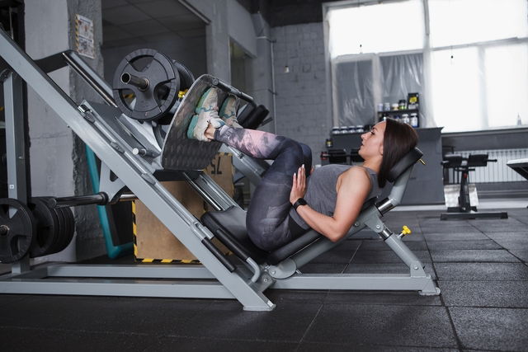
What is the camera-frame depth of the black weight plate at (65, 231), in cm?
247.1
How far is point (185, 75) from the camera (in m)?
2.264
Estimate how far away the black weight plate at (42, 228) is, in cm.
240.2
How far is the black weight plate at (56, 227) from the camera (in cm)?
241.4
